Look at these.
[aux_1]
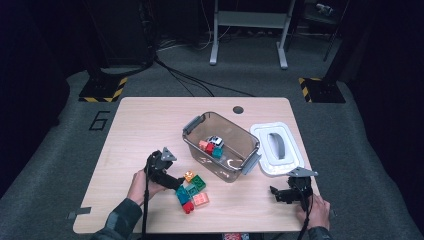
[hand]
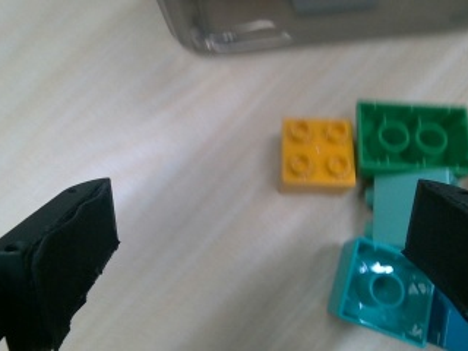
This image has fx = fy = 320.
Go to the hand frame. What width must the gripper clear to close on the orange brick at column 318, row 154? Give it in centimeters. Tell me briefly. 3.1 cm
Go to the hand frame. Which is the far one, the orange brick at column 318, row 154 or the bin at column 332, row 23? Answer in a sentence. The bin is the farther one.
